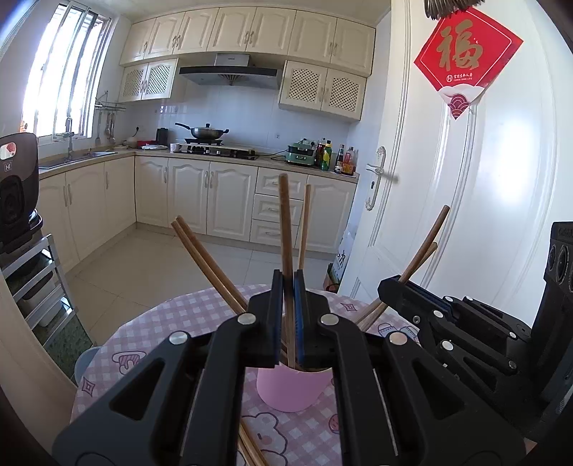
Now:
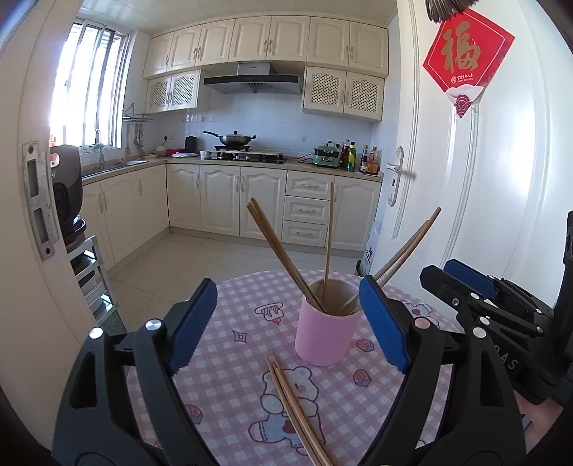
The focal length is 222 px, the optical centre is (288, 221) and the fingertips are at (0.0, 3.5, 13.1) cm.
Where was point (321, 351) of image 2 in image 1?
[288, 400]
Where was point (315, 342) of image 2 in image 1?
[281, 389]
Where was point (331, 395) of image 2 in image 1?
[303, 446]
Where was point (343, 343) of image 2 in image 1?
[314, 391]
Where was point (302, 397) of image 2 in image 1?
[267, 449]
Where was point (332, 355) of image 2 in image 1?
[302, 403]
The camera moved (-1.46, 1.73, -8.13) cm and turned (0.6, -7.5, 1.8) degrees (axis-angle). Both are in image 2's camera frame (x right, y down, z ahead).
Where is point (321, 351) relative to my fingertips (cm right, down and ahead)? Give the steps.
Same point in image 1: (288, 400)
Lens distortion: too large to triangulate
Estimated depth ≈ 25.1 cm
Right of the camera ≈ 4.3 cm
Down from the camera ≈ 17.0 cm
From the fingertips = (right, down, depth) - fingertips = (4.3, 17.0, 25.1) - (0.0, 3.5, 13.1) = (4.3, 13.5, 12.0) cm
Would the fingertips close on that exact spot? no
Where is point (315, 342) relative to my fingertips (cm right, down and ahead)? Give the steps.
Same point in image 1: (281, 389)
Lens distortion: too large to triangulate
Estimated depth ≈ 24.8 cm
Right of the camera ≈ 3.4 cm
Down from the camera ≈ 15.3 cm
From the fingertips = (right, down, depth) - fingertips = (3.4, 15.3, 24.8) - (0.0, 3.5, 13.1) = (3.4, 11.8, 11.7) cm
Would the fingertips close on that exact spot? no
